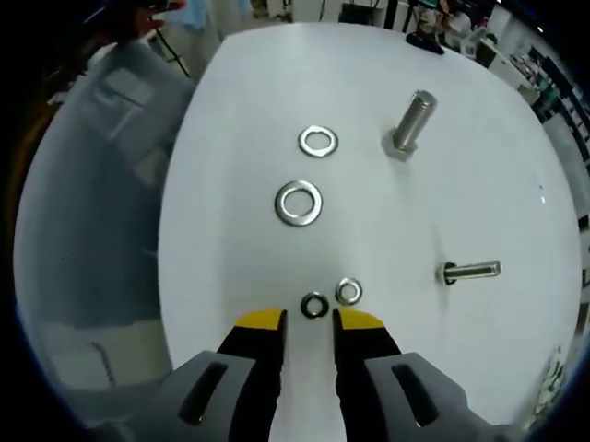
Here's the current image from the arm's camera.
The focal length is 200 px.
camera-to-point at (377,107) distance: 17.0 cm.
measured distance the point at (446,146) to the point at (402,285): 15.5 cm.
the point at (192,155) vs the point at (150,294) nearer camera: The point at (150,294).
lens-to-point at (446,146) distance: 15.5 cm.
